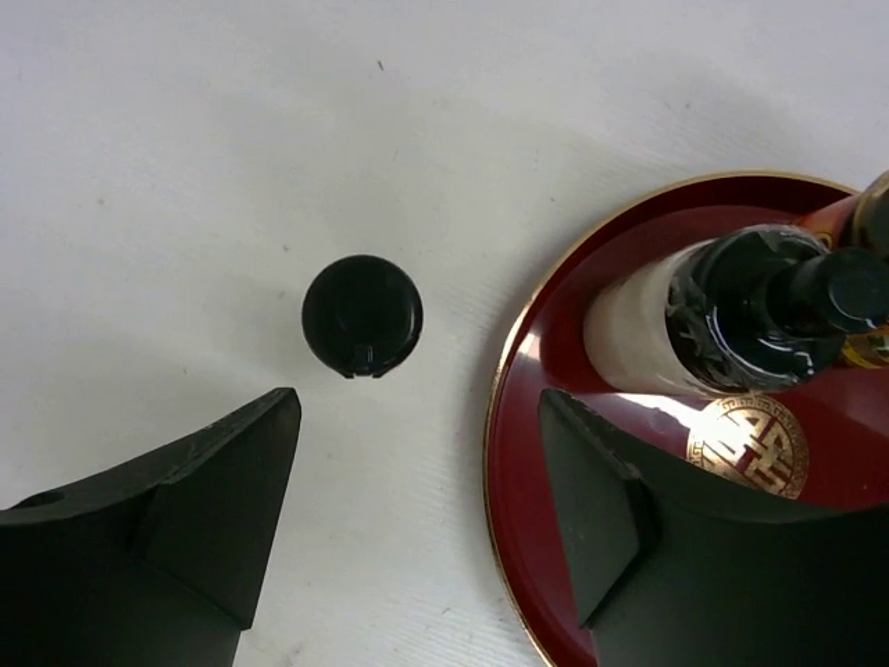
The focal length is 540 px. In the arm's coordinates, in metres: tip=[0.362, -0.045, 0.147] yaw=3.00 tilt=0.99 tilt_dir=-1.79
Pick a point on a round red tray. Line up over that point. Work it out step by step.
Round red tray: pixel (816, 445)
Where the gripper would land: (396, 400)
Error right in the image ≈ 0.230 m
Error up in the image ≈ -0.027 m
Image right, in the arm's axes = (cos(yaw), sin(yaw)) = (cos(3.00), sin(3.00)) = (-0.990, 0.141)
Image up, in the arm's axes = (-sin(yaw), cos(yaw)) = (-0.141, -0.990)
Move = error right × image right + error up × image up = 0.230 × (-0.990, 0.141) + (-0.027) × (-0.141, -0.990) = (-0.224, 0.059) m
New position = tip + move = (0.362, -0.045) + (-0.224, 0.059) = (0.138, 0.014) m
Length of the move = √((-0.224)² + 0.059²) = 0.232 m
Lined up to begin with (within 0.02 m)? 0.232 ≥ 0.02, so no
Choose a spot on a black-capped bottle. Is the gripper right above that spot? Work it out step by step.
Black-capped bottle: pixel (748, 311)
Where the gripper would land: (396, 400)
Error right in the image ≈ 0.111 m
Error up in the image ≈ 0.028 m
Image right, in the arm's axes = (cos(yaw), sin(yaw)) = (cos(3.00), sin(3.00)) = (-0.990, 0.141)
Image up, in the arm's axes = (-sin(yaw), cos(yaw)) = (-0.141, -0.990)
Move = error right × image right + error up × image up = 0.111 × (-0.990, 0.141) + 0.028 × (-0.141, -0.990) = (-0.114, -0.012) m
New position = tip + move = (0.362, -0.045) + (-0.114, -0.012) = (0.248, -0.057) m
Length of the move = √((-0.114)² + (-0.012)²) = 0.115 m
Lined up (within 0.02 m)? 0.115 ≥ 0.02, so no
